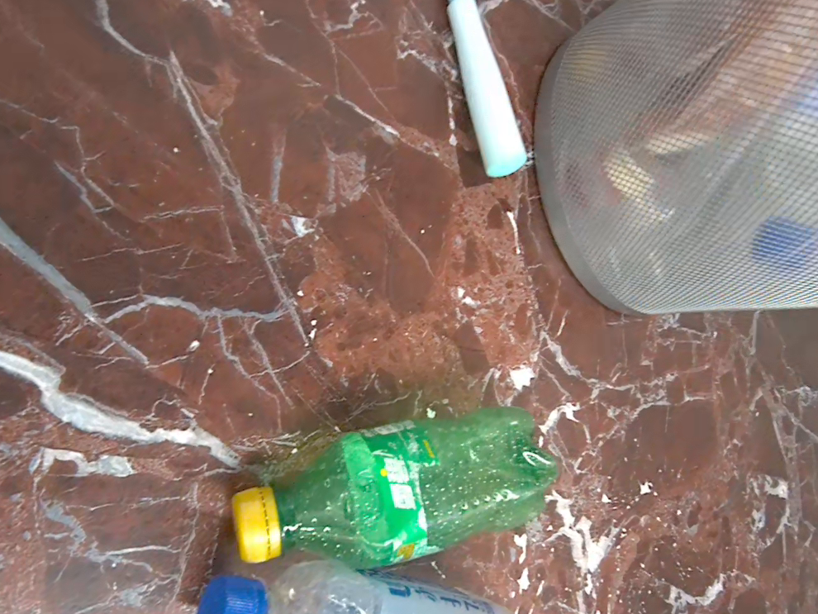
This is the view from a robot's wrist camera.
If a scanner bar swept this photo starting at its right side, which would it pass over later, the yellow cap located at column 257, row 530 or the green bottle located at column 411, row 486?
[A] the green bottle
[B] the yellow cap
B
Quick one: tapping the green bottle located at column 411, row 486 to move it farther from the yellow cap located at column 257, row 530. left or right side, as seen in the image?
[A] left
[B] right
A
